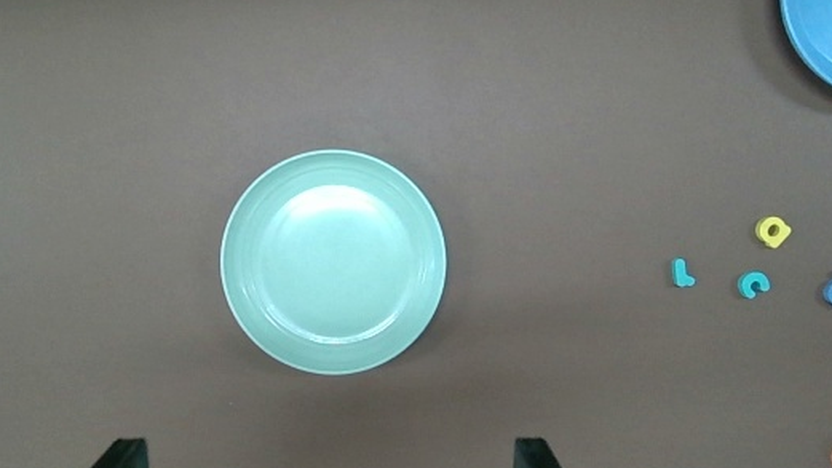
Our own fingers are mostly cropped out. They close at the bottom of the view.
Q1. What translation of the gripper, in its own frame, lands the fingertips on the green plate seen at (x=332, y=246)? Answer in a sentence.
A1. That's 1.0 in to the left, 0.0 in up and 15.8 in forward.

